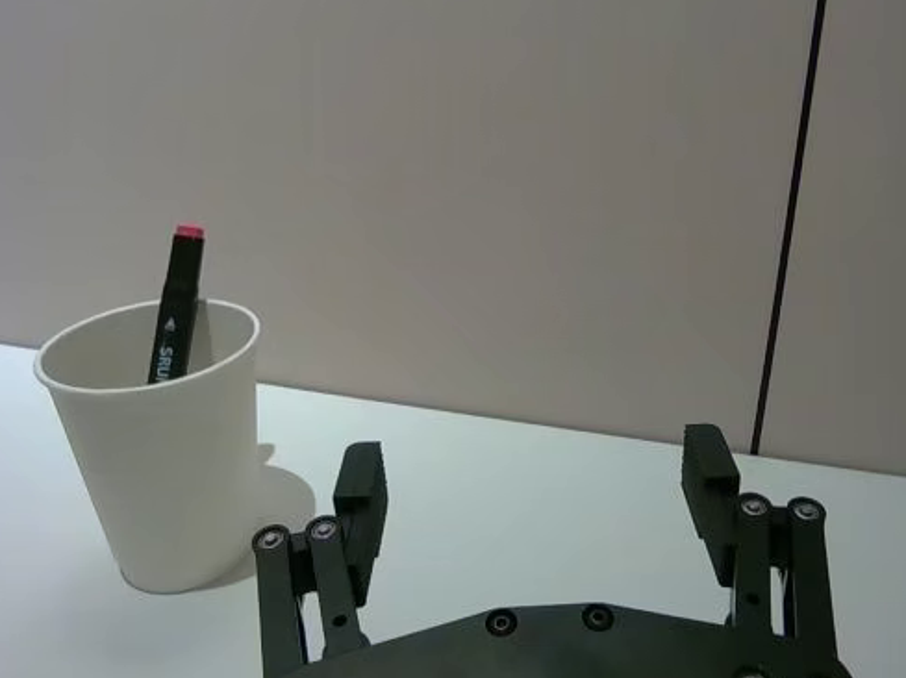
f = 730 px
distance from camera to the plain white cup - 297 millimeters.
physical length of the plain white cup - 131 millimeters.
